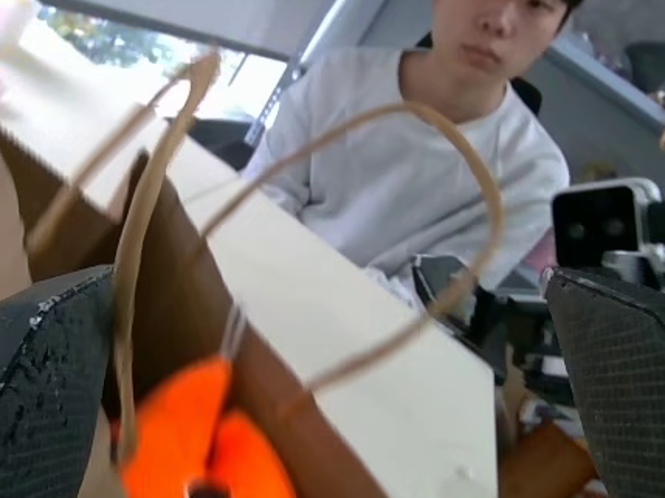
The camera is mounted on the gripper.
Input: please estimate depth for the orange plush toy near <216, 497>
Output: 19.6 centimeters.
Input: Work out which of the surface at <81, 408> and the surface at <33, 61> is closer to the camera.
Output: The surface at <81, 408>.
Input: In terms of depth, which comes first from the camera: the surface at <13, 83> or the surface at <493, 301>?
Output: The surface at <493, 301>.
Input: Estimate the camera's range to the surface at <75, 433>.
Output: 7.9 centimeters.
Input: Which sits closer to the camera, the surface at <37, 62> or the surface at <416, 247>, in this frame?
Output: The surface at <37, 62>.
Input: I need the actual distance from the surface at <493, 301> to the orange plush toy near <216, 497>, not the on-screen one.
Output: 16.0 centimeters.
